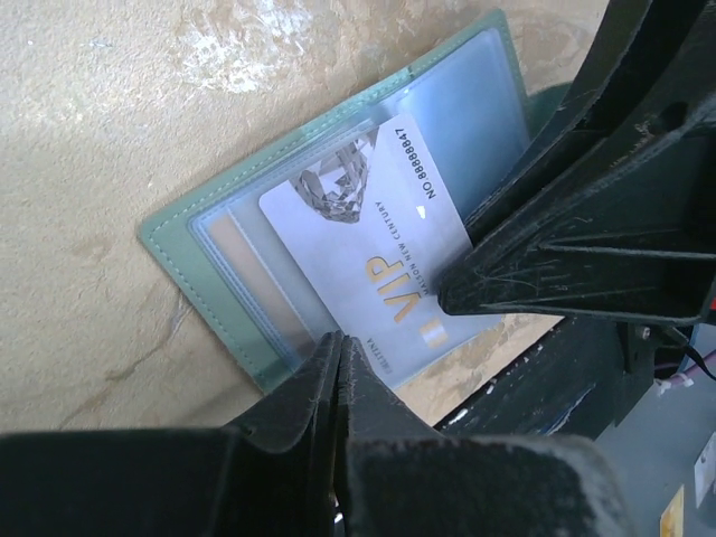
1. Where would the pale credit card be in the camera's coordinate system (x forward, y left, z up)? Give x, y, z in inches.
(5.4, 0.0, 0.6)
